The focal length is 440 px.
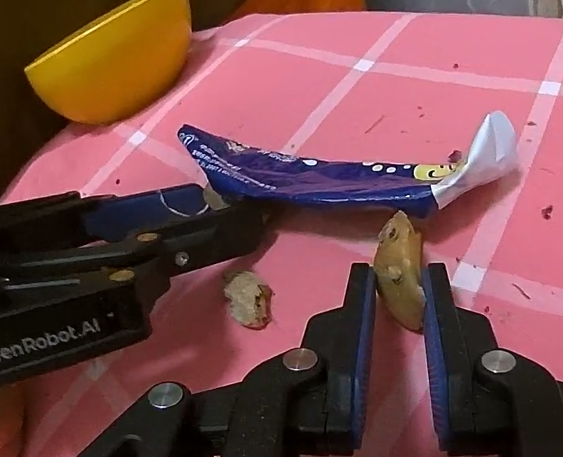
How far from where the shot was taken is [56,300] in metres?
0.09

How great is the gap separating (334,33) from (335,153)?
112 millimetres

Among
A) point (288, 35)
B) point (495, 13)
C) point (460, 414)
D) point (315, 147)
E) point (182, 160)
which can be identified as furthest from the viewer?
point (495, 13)

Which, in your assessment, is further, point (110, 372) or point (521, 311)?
point (110, 372)

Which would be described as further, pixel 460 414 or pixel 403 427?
pixel 403 427

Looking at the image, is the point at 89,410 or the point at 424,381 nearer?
the point at 424,381

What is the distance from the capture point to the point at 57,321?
92mm

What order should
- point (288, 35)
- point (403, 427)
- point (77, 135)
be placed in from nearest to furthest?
point (403, 427) → point (288, 35) → point (77, 135)

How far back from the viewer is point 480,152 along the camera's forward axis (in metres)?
0.13

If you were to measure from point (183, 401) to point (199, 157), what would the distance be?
0.12 m

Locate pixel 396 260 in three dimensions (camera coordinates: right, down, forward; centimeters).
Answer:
(3.1, 0.9, 11.6)

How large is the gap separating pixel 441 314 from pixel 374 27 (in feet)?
0.71

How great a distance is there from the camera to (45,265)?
118 millimetres

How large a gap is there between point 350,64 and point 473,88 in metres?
0.08

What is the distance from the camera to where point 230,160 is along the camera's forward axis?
6.85 inches

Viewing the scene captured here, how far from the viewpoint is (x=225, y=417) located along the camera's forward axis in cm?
7.5

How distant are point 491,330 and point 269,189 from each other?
93 mm

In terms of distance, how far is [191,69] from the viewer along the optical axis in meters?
0.30

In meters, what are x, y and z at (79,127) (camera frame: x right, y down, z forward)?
(-0.162, -0.071, 0.311)

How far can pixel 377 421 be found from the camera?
10.9 centimetres

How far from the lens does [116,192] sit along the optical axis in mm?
236

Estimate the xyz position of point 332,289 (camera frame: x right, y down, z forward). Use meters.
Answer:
(0.016, 0.020, 0.145)
